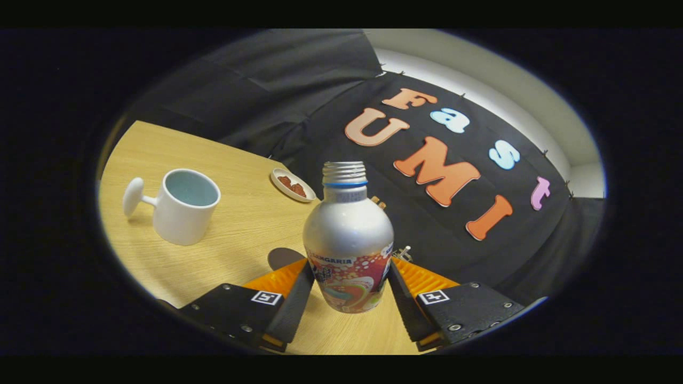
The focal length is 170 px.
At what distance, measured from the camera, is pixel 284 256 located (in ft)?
0.93

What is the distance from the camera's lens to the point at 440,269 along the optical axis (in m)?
0.64

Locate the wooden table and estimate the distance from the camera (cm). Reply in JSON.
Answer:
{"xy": [240, 234], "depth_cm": 24.5}

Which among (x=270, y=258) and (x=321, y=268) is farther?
(x=270, y=258)

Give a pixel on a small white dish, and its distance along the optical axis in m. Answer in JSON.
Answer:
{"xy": [292, 185], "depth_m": 0.613}

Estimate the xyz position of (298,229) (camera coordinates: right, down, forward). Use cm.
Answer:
(-11.8, 8.5, 41.5)

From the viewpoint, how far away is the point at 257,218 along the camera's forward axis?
0.32 meters

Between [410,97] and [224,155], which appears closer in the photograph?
[224,155]

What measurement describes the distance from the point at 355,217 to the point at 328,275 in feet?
0.17

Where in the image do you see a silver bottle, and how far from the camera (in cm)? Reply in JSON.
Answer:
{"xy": [348, 234], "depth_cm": 10.1}

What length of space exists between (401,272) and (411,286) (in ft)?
0.07

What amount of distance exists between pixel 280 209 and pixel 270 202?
1.24 inches

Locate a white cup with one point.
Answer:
(184, 208)

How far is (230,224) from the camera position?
9.63 inches

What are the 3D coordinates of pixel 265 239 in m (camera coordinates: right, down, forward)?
(-0.148, 0.085, 0.287)

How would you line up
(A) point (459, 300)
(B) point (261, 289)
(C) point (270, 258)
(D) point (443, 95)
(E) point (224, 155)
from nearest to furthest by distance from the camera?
(A) point (459, 300), (B) point (261, 289), (C) point (270, 258), (E) point (224, 155), (D) point (443, 95)

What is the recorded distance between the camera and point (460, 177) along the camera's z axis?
0.65m

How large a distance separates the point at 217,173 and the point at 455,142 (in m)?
0.92

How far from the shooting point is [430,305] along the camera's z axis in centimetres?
6.5

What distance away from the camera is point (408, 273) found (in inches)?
4.43

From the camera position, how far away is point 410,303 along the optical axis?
0.08 m
